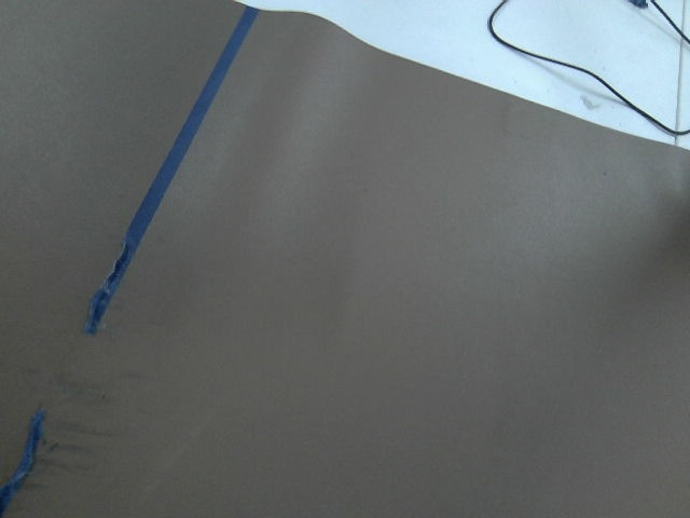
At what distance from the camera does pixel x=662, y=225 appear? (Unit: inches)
Roughly 13.7 in from the viewpoint.
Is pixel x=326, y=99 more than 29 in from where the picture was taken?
No
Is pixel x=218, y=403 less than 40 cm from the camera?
Yes
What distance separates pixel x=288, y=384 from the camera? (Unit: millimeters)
It's 279 mm away.
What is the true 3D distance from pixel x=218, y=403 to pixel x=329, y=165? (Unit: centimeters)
It's about 16.2 cm.
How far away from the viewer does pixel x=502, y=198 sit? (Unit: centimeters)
About 33.9 cm.
